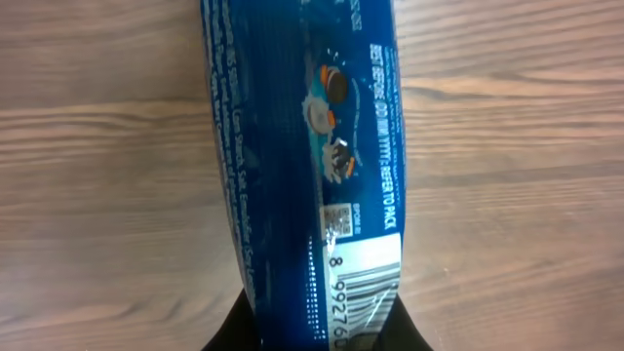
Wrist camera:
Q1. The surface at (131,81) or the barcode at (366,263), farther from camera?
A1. The surface at (131,81) is the more distant one.

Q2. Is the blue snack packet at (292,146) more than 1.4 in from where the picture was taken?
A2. yes

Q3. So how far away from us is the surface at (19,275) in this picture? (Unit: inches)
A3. It's 9.6 in away.

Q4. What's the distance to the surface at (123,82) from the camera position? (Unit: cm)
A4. The camera is 19.9 cm from the surface at (123,82).

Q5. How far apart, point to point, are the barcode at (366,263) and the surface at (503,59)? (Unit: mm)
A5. About 213 mm.

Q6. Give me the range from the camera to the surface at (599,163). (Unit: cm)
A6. It's about 24.8 cm away.

